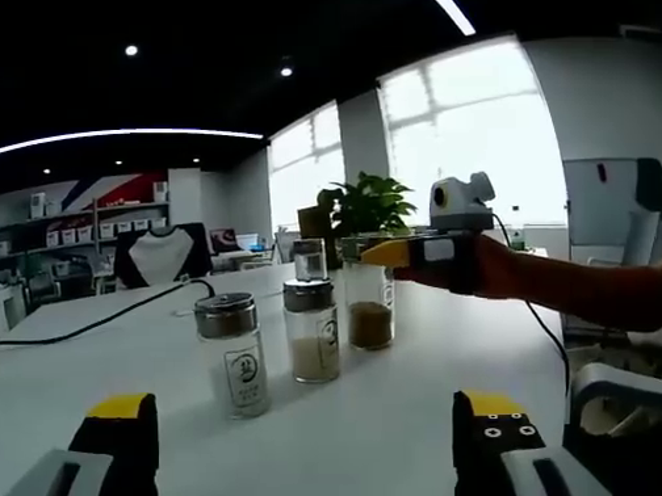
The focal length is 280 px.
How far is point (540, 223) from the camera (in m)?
1.570
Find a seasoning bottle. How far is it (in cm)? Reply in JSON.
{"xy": [226, 316], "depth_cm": 17.0}
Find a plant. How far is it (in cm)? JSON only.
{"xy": [369, 205], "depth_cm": 98.3}
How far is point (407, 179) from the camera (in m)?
2.498
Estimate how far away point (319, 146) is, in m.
3.383
